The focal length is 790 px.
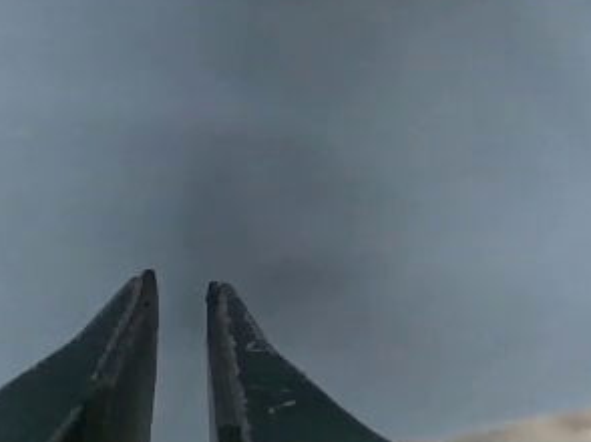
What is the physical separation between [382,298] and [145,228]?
0.071m

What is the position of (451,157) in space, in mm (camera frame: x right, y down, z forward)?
(41, -17, 213)

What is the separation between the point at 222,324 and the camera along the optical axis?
117 mm

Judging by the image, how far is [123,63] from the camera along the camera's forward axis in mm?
175

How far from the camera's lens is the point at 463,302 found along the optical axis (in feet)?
0.764

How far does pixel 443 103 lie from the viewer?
20.6cm

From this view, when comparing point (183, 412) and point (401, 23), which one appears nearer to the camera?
point (401, 23)

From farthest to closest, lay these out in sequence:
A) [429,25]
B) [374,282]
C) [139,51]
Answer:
1. [374,282]
2. [429,25]
3. [139,51]

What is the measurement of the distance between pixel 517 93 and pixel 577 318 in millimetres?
78

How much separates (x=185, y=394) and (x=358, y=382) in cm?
5.1

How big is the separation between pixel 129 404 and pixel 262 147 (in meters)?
0.099

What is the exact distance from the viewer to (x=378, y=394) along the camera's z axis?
23.6 centimetres

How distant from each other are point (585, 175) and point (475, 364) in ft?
0.210

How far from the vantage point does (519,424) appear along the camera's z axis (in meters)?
0.260

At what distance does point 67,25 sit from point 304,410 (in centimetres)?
11.5

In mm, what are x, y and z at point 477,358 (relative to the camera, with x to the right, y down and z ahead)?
(54, 41, 243)

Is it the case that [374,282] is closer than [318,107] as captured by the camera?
No

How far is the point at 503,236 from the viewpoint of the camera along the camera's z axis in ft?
0.750

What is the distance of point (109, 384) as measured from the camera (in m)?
0.092

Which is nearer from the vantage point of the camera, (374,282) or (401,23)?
(401,23)

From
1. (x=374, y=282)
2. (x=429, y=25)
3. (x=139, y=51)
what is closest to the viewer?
(x=139, y=51)

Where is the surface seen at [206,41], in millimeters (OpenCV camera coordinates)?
(-21, -41, 179)

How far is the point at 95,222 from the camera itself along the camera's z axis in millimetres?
187
